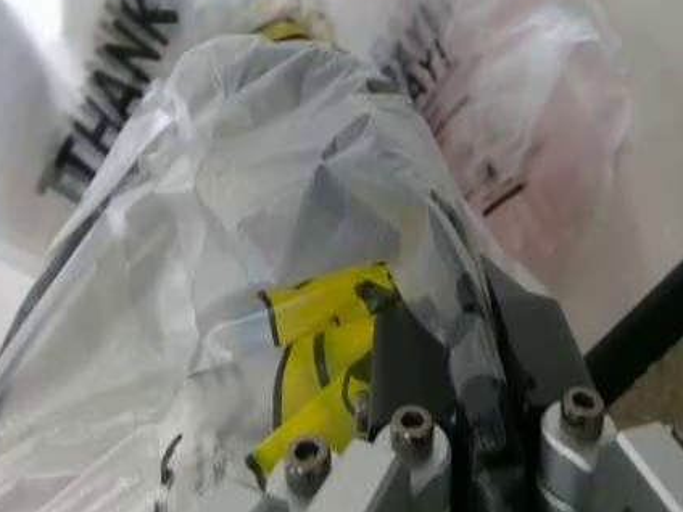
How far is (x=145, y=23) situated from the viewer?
330 mm

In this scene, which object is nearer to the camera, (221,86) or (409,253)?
(409,253)

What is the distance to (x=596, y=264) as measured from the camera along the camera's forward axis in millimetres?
415

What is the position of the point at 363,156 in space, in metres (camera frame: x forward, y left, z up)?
(0.138, -0.006, 0.019)

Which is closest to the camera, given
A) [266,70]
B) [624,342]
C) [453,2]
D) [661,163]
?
[266,70]

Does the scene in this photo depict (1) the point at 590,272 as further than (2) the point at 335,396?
Yes

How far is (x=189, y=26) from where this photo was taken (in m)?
0.327

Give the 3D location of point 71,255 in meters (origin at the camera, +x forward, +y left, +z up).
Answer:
(0.198, 0.095, 0.000)

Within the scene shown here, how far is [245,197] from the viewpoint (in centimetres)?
15.3

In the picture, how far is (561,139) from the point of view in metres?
0.280

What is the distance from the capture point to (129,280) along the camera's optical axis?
0.190 meters

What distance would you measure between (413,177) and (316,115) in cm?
4.1

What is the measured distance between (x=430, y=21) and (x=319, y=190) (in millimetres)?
181

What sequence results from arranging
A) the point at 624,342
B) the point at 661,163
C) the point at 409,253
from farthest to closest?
the point at 624,342, the point at 661,163, the point at 409,253

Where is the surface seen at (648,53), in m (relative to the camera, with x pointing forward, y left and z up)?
(0.340, -0.211, 0.104)

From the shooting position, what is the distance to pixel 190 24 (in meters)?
0.326

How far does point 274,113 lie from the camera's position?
164mm

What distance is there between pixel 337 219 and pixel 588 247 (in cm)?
33.6

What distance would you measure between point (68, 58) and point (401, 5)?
21.3cm

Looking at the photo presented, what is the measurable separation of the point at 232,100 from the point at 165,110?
29mm

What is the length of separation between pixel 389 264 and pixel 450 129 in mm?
207

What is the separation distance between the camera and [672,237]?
0.398m

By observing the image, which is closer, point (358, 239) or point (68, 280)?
point (358, 239)
